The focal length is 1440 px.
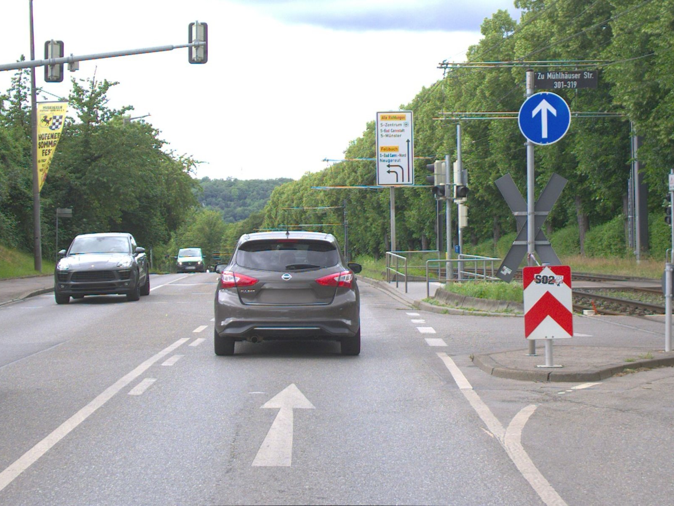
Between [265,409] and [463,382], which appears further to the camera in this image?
[463,382]

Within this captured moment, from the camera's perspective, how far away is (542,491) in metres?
8.54

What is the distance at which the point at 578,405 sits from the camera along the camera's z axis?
12.6 metres

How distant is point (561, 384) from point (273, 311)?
364 centimetres

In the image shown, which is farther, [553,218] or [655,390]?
[553,218]

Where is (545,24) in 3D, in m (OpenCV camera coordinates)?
(9.28, -10.11, 64.47)

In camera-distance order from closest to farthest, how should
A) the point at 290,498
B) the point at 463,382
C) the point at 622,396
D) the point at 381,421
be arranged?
the point at 290,498
the point at 381,421
the point at 622,396
the point at 463,382

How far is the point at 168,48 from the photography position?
32.9m

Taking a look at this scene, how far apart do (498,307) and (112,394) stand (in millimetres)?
16103

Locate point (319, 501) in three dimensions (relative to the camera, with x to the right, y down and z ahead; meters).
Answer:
(-0.10, 1.40, 8.16)

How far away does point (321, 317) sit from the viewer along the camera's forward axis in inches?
646

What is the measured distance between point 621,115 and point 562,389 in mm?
44188

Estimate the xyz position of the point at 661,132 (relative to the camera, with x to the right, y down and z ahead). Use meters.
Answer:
(11.20, -4.13, 49.89)

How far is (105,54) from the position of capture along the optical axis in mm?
32902

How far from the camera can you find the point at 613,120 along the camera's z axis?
57.7 m

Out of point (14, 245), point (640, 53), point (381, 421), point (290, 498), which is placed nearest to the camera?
point (290, 498)

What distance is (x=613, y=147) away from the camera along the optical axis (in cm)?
5758

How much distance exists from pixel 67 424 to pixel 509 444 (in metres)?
3.48

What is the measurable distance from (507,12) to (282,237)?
59500 mm

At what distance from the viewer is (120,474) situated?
29.6 ft

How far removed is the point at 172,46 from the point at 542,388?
2020cm

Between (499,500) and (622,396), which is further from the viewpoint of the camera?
(622,396)

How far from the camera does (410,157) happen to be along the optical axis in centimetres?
4855
